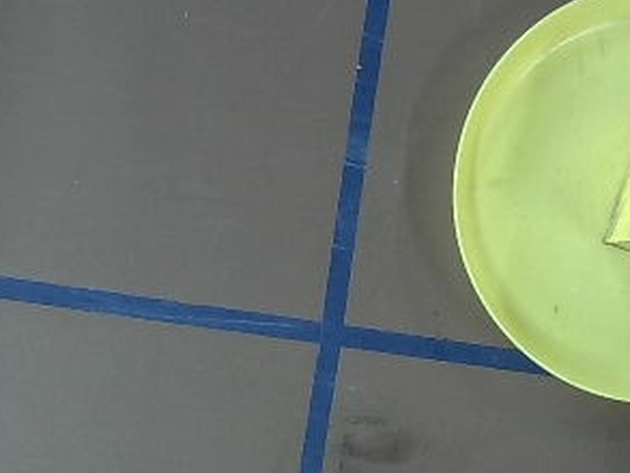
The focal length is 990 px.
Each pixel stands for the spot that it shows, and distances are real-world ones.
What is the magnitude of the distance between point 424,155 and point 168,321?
138 mm

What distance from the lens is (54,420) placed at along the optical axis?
0.442 metres

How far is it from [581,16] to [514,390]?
17.0 centimetres

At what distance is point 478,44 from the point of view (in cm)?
45.9

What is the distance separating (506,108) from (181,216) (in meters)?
0.153

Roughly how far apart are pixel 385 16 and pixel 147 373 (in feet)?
0.633

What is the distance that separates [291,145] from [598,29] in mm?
148

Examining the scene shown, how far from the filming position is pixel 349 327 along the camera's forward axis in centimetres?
45.0

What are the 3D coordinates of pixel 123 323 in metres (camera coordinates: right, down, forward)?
(-0.086, 0.039, 0.446)

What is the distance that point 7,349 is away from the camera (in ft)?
1.454

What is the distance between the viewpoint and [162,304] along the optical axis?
1.467ft

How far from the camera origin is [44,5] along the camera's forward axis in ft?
1.481

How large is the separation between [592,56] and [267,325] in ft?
0.625

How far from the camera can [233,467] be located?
445 millimetres

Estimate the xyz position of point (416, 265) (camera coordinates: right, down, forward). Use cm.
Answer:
(4.6, 1.3, 45.3)

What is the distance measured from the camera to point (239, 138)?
452 mm

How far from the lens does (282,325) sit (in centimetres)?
44.9

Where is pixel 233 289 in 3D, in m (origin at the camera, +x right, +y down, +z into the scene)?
(-0.037, 0.024, 0.449)
